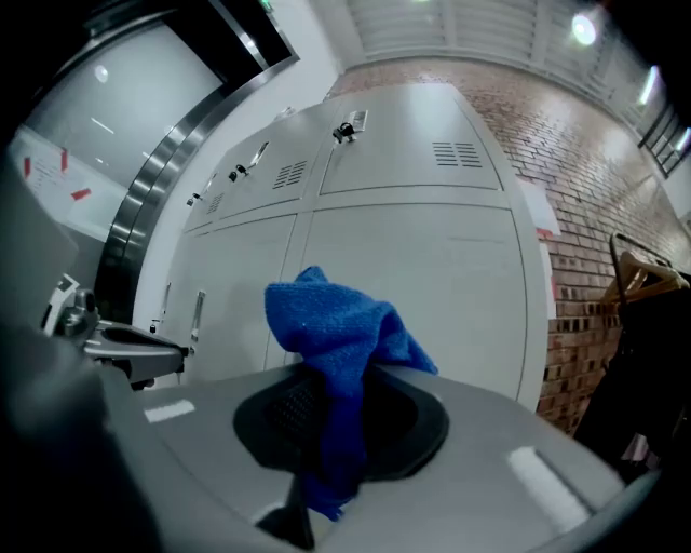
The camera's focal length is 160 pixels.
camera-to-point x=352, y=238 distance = 7.7 inches.
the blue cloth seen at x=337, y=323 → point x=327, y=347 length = 0.5 inches.
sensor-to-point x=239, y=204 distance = 12.5 inches.
